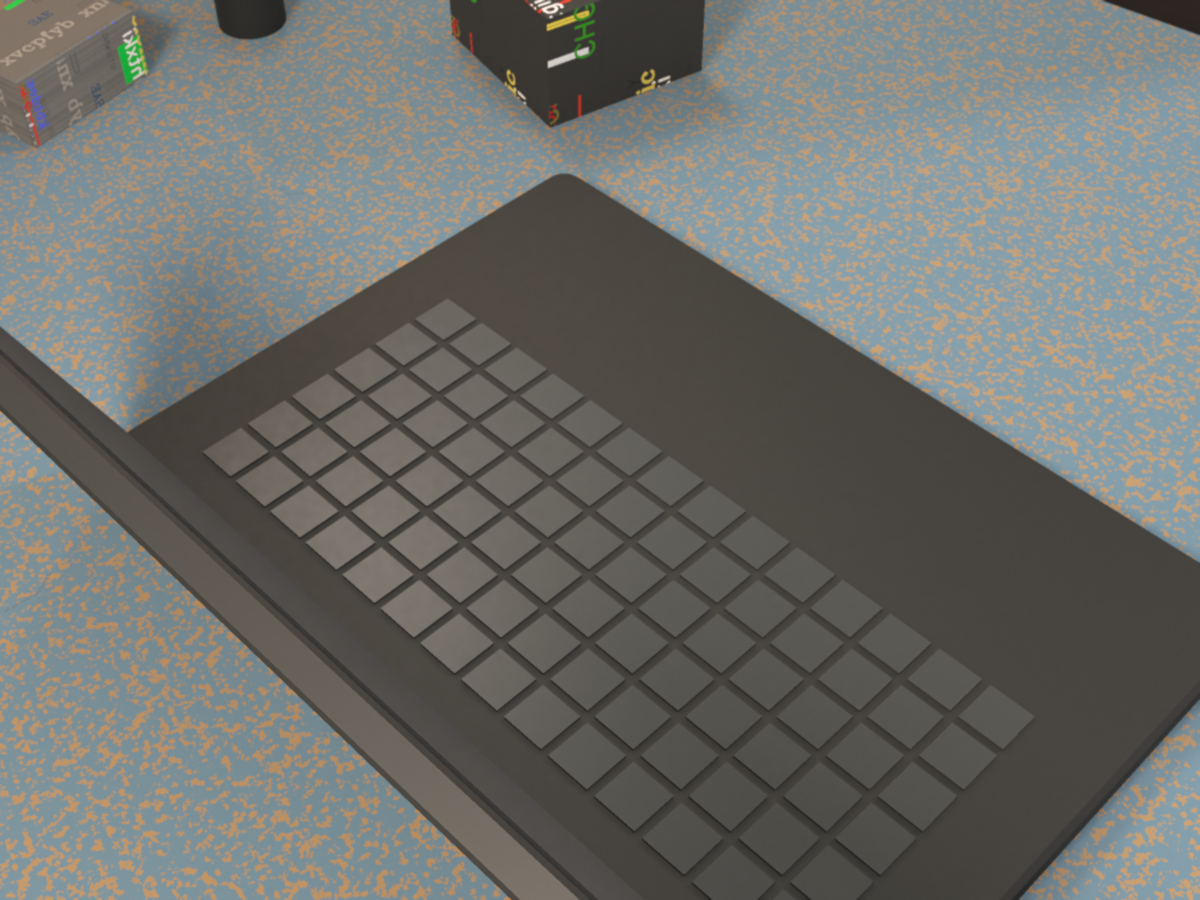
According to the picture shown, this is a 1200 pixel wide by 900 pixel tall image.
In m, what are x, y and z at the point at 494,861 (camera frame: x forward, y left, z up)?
(0.252, 0.016, -0.064)

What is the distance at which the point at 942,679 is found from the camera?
0.491 m

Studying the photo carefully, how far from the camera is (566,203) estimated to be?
2.132 ft

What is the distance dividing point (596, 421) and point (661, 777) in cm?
14.3

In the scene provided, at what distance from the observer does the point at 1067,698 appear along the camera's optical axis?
0.487 meters

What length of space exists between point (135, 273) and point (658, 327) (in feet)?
0.687

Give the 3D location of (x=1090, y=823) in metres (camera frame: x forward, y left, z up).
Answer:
(0.472, -0.142, -0.108)

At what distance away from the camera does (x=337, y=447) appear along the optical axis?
1.829 ft

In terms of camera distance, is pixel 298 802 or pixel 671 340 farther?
pixel 671 340

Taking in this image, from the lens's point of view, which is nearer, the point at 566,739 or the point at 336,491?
the point at 566,739

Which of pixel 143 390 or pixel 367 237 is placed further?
pixel 367 237

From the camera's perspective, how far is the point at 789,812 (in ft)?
1.512

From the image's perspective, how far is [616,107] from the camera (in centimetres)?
71.5

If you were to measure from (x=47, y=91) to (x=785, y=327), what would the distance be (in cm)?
33.1

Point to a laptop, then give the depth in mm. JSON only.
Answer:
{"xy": [654, 575], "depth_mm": 519}

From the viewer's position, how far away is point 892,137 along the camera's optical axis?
69.9cm

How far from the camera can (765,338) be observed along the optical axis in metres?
0.595

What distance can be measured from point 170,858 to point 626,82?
394mm
